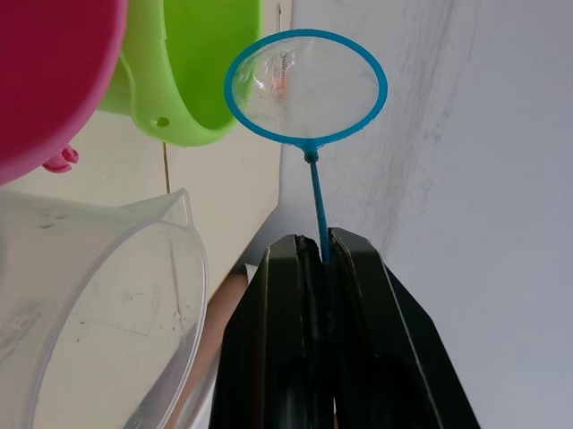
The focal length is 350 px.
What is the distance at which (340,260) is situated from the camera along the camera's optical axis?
0.074 metres

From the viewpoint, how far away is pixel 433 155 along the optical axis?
0.631m

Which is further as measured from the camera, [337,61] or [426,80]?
[426,80]

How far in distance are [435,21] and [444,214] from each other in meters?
0.337

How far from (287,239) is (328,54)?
12.6cm

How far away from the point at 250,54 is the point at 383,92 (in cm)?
6.9

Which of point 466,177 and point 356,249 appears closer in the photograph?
point 356,249

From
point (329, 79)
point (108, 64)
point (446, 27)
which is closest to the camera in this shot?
point (108, 64)

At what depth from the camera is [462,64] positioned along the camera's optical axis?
55.0cm

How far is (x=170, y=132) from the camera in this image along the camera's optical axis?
0.174 meters

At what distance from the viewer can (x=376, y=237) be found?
2.416 feet

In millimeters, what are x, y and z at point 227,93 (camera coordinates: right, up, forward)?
(-29, 59, 173)

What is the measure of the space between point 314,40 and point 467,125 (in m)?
0.506

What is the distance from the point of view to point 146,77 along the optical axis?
147 millimetres

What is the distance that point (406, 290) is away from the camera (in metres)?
0.068

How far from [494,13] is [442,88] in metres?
0.119

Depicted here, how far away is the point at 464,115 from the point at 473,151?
6.6cm

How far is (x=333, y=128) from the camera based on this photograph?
164 millimetres

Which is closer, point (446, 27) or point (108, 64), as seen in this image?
point (108, 64)

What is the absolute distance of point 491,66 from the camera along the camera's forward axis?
0.539 metres

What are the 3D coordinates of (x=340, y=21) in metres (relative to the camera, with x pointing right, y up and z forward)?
(0.092, 0.320, 0.585)

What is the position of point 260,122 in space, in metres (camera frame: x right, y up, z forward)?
(-0.012, 0.042, 0.166)

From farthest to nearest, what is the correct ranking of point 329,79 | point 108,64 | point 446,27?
point 446,27
point 329,79
point 108,64
